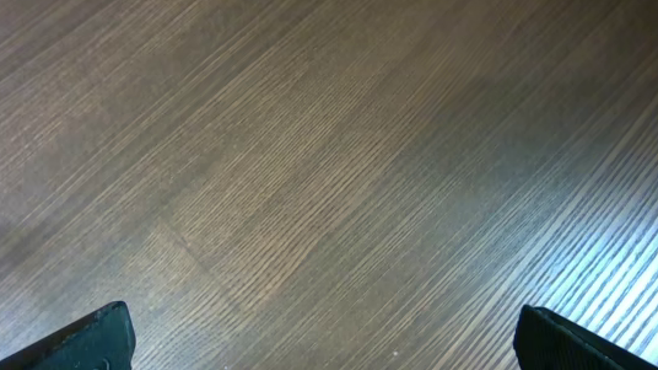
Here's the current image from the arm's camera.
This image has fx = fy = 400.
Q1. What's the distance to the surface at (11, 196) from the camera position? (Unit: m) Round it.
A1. 0.30

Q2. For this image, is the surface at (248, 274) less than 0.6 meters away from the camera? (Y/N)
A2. Y

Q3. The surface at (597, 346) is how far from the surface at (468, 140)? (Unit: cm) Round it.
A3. 26

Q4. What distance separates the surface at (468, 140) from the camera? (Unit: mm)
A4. 314

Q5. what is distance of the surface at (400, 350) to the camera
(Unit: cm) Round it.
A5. 29

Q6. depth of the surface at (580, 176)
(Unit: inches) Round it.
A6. 12

